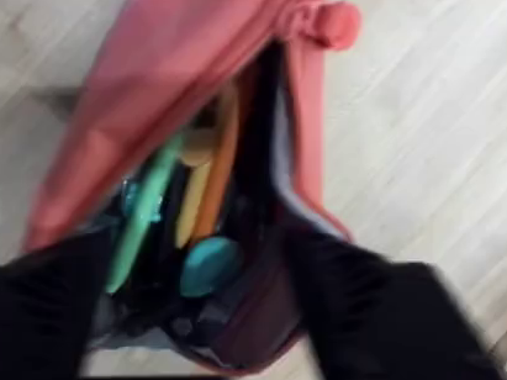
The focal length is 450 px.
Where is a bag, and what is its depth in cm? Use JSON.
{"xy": [199, 47], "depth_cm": 16.8}
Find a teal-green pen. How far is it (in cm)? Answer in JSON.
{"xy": [158, 175], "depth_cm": 21.7}
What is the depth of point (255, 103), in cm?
21.4
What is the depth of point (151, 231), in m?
0.24
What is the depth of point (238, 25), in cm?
16.4
